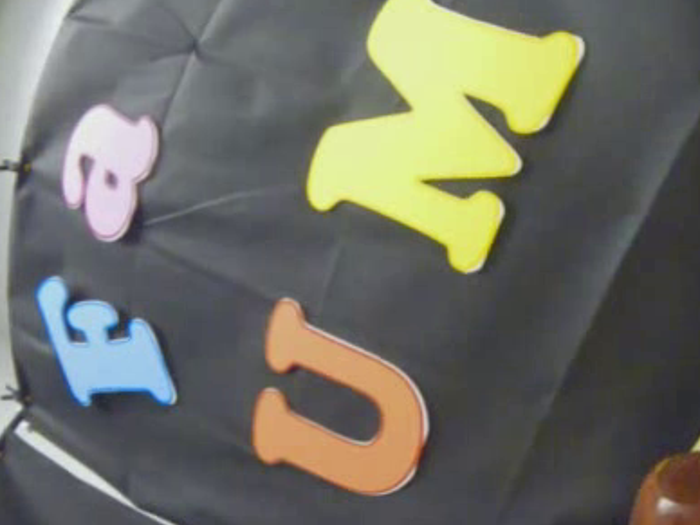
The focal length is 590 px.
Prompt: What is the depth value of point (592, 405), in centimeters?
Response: ~71.5 cm

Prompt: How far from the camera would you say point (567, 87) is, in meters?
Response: ~0.649 m

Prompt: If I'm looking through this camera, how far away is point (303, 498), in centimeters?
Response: ~91.9 cm

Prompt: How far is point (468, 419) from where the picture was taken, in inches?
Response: ~31.6 in

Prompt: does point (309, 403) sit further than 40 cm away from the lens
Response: Yes

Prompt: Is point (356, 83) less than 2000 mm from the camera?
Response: Yes

